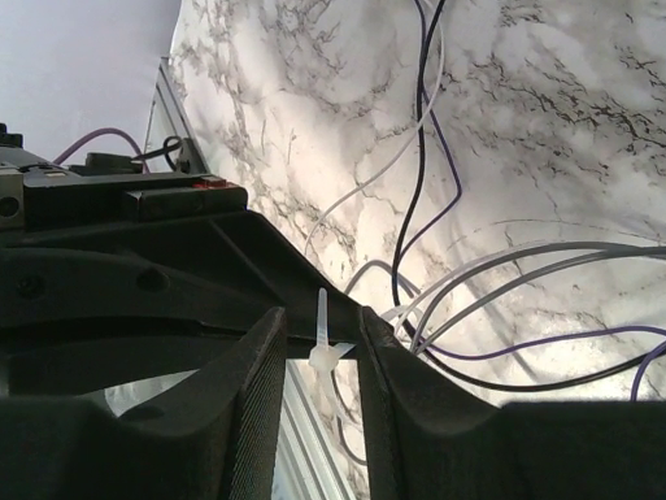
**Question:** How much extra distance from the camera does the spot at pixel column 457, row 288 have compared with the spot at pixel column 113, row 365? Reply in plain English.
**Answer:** Something like 10 cm.

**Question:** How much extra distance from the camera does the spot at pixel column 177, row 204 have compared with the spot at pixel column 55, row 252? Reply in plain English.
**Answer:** Something like 4 cm.

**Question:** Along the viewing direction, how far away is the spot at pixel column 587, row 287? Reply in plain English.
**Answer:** 20 cm from the camera.

